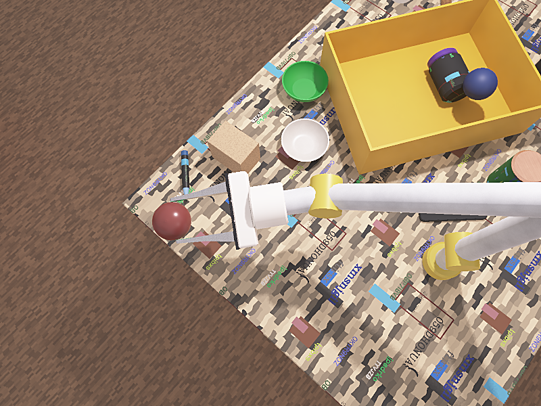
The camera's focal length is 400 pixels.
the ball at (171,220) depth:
67 cm.
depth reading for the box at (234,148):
85 cm.
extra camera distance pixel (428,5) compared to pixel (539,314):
25 cm.
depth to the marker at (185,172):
90 cm.
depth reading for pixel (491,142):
93 cm.
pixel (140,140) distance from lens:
184 cm.
